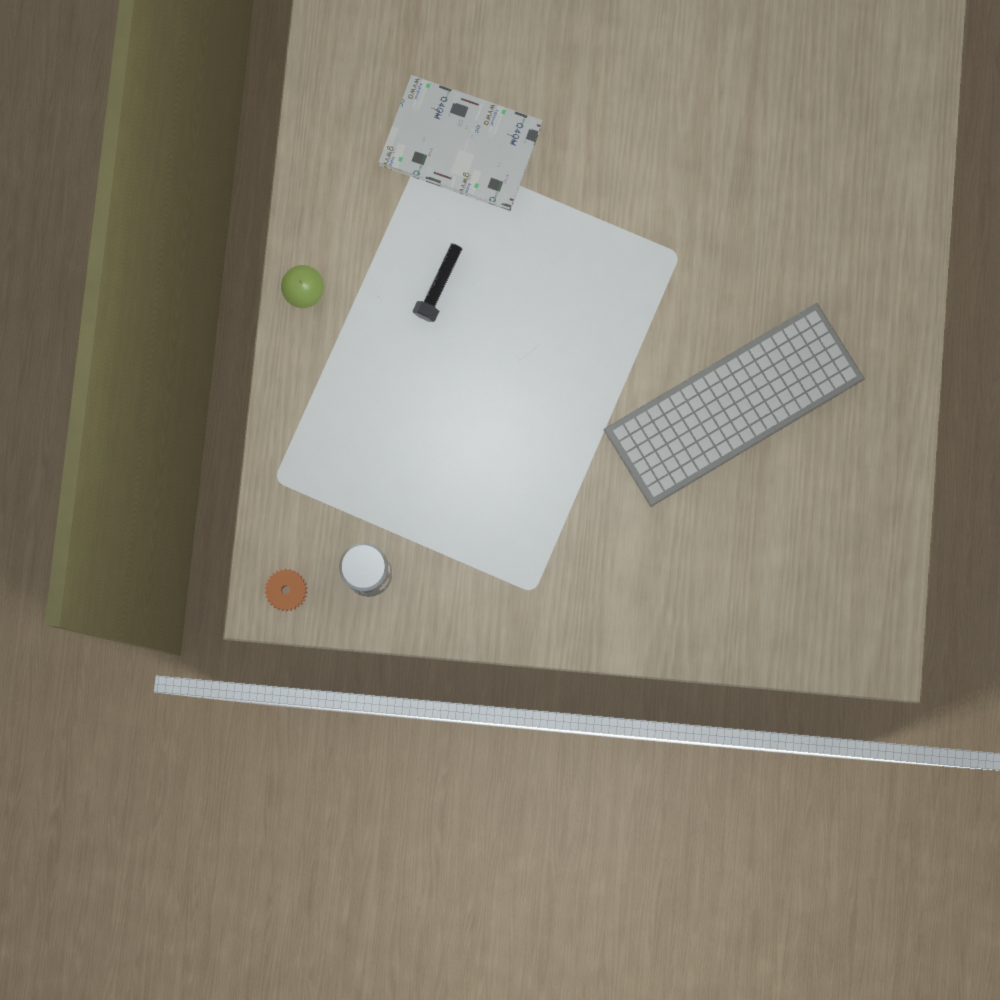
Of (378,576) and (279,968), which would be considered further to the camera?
(279,968)

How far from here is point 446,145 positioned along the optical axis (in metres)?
2.790

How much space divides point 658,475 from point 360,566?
1.470 ft

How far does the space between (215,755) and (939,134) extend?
1.655 meters

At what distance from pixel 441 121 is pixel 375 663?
43.29 inches

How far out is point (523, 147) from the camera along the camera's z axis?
9.153 ft

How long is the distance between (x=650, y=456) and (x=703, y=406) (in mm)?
105

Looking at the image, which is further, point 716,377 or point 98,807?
point 98,807

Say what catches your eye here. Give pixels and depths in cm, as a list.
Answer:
- bolt [437, 286]: 276.0 cm
- gear [279, 584]: 272.0 cm

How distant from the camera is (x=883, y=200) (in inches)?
110.23

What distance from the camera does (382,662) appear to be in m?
3.486

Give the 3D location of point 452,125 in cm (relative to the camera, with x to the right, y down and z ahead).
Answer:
(-6.9, -54.2, 279.4)

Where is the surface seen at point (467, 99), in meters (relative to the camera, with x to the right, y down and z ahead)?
(-0.047, -0.581, 2.798)

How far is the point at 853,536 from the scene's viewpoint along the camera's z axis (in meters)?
2.741

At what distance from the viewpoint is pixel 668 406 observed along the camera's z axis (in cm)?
274.5

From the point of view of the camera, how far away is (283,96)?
2.820 m

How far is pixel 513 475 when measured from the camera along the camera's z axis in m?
2.751
